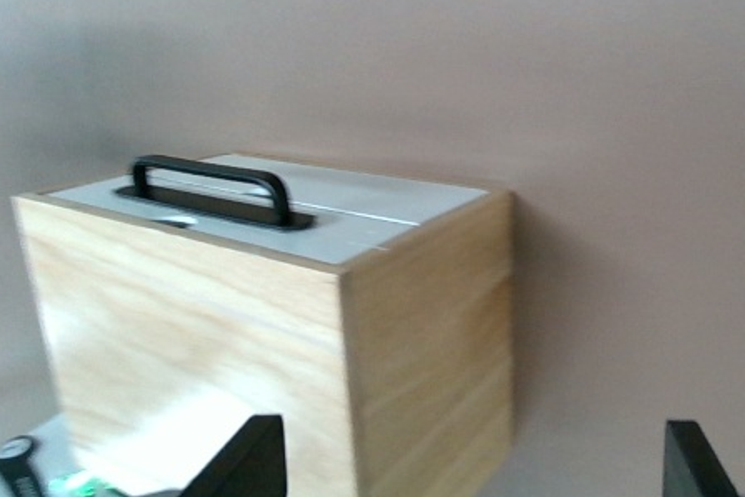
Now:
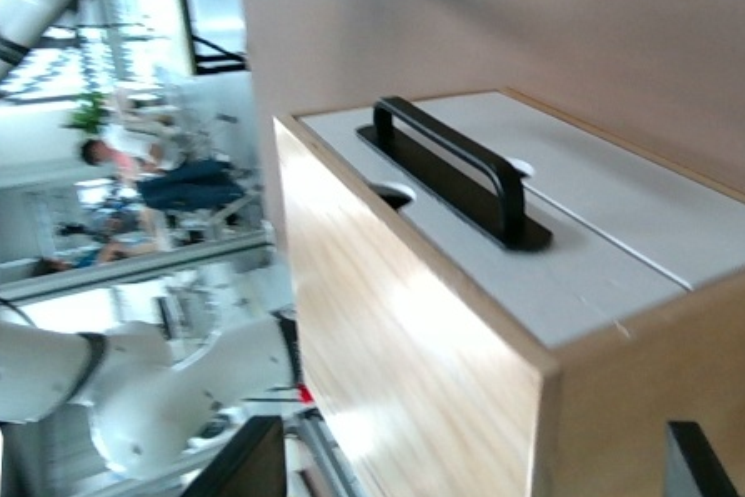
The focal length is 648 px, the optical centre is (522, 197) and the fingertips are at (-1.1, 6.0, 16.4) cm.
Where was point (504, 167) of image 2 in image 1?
[269, 176]
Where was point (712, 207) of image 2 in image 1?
[419, 188]
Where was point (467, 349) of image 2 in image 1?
[276, 293]
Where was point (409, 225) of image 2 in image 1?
[200, 233]
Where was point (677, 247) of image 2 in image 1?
[403, 209]
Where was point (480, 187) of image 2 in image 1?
[246, 204]
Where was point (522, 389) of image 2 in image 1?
[325, 293]
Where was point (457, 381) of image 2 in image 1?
[269, 325]
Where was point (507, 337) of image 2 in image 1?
[307, 266]
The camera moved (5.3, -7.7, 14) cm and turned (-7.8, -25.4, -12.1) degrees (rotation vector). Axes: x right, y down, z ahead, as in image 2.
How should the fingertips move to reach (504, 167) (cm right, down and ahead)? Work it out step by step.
Same point in image 1: (269, 176)
Lens distortion: small
Without the rotation = (269, 176) rotated by (7.8, 25.4, 12.1) degrees = (584, 70)
Disparity in y = 70 − 167 = -97 px
Pixels from centre = 70 − 197 = -127 px
Depth = (focal length × move down − pixels from centre × move ahead) / disparity = (648 × (-7.7) − (-127) × 14) / (-97) = (-4989.6 − (-1778)) / (-97) = -3211.6 / (-97) = 33.1 cm
Right of the camera = (x − centre x) × depth / focal length = (504 − 522) × 33.1 / 648 = -0.9 cm
Down from the camera = (y − centre y) × depth / focal length = (167 − 197) × 33.1 / 648 = -1.5 cm
From the fingertips = (right, down, depth) − fingertips = (-0.9, -1.5, 33.1) − (-1.1, 6.0, 16.4) = (0.2, -7.5, 16.7) cm
Would the fingertips close on that exact spot? no
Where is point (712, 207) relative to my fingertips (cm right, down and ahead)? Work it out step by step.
Same point in image 1: (419, 188)
Lens distortion: small
Without the rotation = (419, 188) rotated by (7.8, 25.4, 12.1) degrees = (725, 106)
Disparity in y = 106 − 207 = -101 px
Pixels from centre = 106 − 197 = -91 px
Depth = (focal length × move down − pixels from centre × move ahead) / disparity = (648 × (-7.7) − (-91) × 14) / (-101) = (-4989.6 − (-1274)) / (-101) = -3715.6 / (-101) = 36.8 cm
Right of the camera = (x − centre x) × depth / focal length = (712 − 522) × 36.8 / 648 = 10.8 cm
Down from the camera = (y − centre y) × depth / focal length = (207 − 197) × 36.8 / 648 = 0.6 cm
From the fingertips = (right, down, depth) − fingertips = (10.8, 0.6, 36.8) − (-1.1, 6.0, 16.4) = (11.9, -5.4, 20.4) cm
Would the fingertips close on that exact spot? no
